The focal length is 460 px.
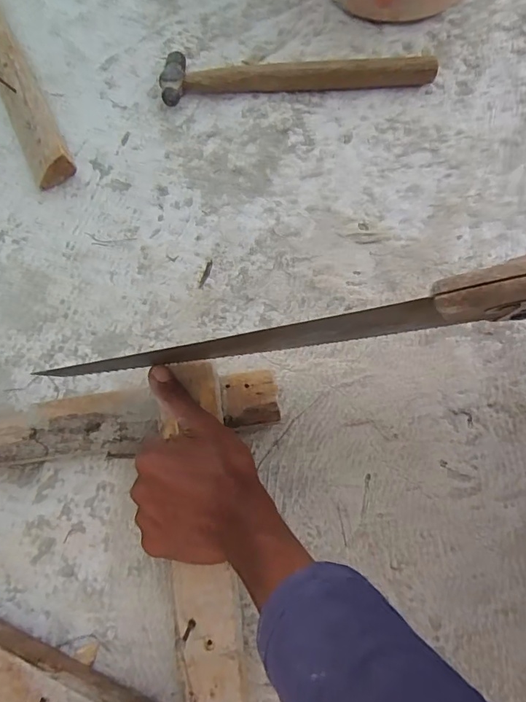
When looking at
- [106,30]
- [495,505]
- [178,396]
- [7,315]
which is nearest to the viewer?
[178,396]

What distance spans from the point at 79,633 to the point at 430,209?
545 mm

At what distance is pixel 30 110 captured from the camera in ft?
1.695

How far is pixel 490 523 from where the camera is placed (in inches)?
16.97

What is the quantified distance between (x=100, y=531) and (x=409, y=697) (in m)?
0.321

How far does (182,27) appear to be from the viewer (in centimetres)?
61.0

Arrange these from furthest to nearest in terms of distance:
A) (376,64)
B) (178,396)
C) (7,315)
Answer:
(376,64) → (7,315) → (178,396)

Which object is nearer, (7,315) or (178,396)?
(178,396)

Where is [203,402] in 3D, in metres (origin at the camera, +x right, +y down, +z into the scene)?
(-0.051, 0.044, 0.400)

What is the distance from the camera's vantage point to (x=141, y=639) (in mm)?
407

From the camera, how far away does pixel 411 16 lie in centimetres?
59.2

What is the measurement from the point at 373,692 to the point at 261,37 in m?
0.691

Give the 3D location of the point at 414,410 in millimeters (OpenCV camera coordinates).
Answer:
(149, 58, 463)

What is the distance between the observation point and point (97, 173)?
54.5 cm

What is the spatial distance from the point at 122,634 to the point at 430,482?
1.003 feet

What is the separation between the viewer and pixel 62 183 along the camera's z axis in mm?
534

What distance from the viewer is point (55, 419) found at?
0.422 meters

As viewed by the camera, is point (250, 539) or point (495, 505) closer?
point (250, 539)

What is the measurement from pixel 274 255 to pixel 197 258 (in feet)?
0.278

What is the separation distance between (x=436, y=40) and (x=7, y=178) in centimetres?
57.0

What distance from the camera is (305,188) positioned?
1.754ft

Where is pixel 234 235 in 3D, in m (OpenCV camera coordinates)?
(-0.032, -0.131, 0.516)

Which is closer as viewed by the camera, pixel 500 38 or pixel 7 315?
pixel 7 315
